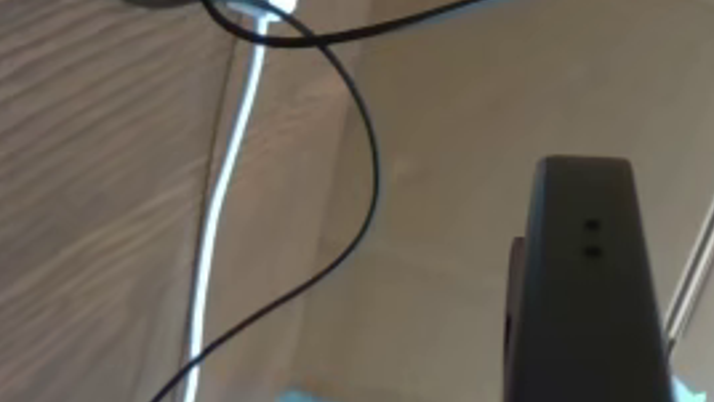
[request] Check whether the surface at (153, 137) lies at a greater depth than the surface at (355, 275).
[reply] Nope
[request] Find the real distance, not the image one, between the surface at (355, 275) and the surface at (107, 307). Give it in centimeters. No need to be exact.
[reply] 61 cm
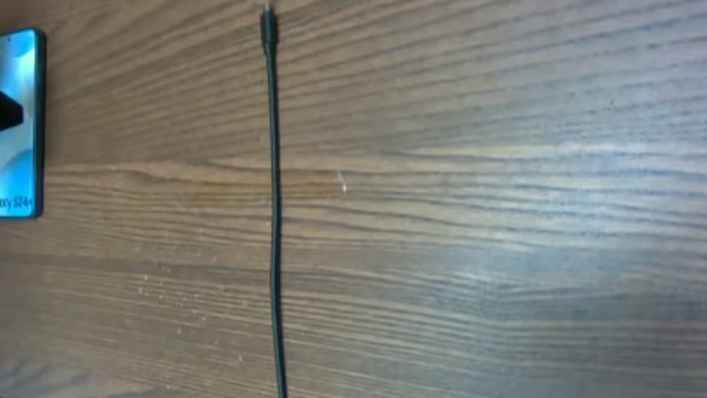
[request] Check whether the surface at (116, 258) lies at a greater depth than the surface at (374, 66).
[reply] Yep
[request] Find the real distance, not the image one, between the surface at (225, 295) and the surface at (426, 4). Give it in centimeters. No need to be exact.
[reply] 22 cm
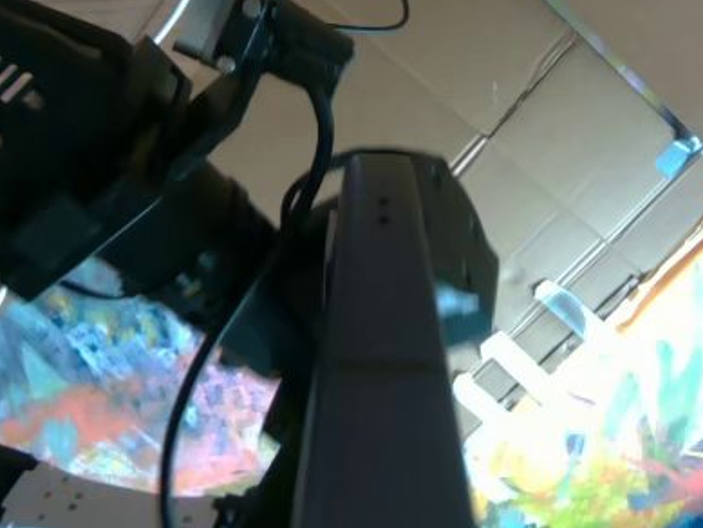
[request] Check whether the surface at (199, 219) lies at a greater depth than the surface at (535, 395).
[reply] Nope
[request] Find the real distance, not the image one, between the surface at (557, 297) and the surface at (199, 219). Give it in centimeters. No need to be exact.
[reply] 101 cm
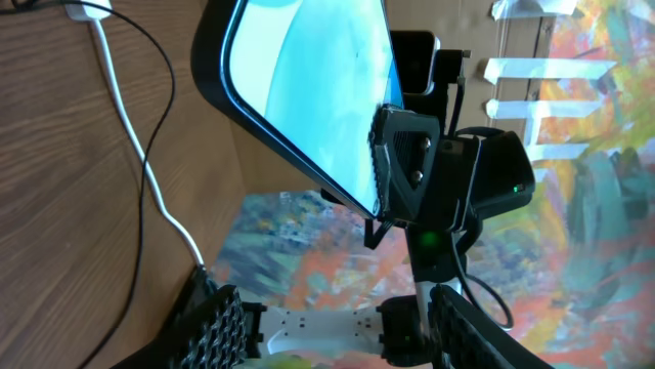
[request] Check whether the surface at (466, 328) lies at a greater depth than the surface at (306, 205).
[reply] Nope
[request] Find the real distance, not the image one, between the surface at (569, 316) and the surface at (46, 72). Give it in centimeters. No need to be exact.
[reply] 174 cm
